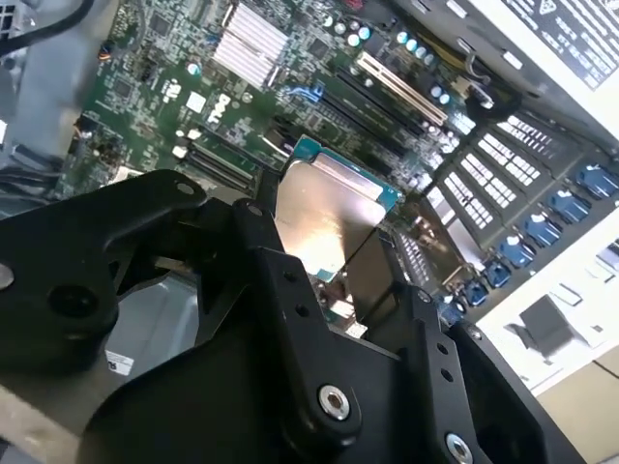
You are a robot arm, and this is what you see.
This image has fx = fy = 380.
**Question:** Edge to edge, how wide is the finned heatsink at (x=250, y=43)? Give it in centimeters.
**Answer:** Around 4.2 centimeters, I'd say.

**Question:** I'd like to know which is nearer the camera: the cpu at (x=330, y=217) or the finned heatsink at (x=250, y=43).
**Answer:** I'd say the cpu.

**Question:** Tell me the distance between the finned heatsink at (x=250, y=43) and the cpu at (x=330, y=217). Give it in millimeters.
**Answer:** Around 197 millimeters, point to point.

